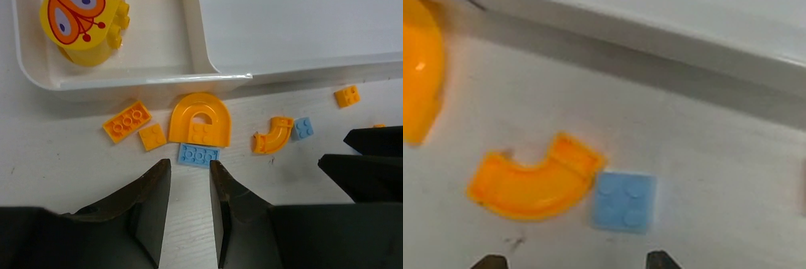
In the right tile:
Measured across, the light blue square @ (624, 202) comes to 18 millimeters.
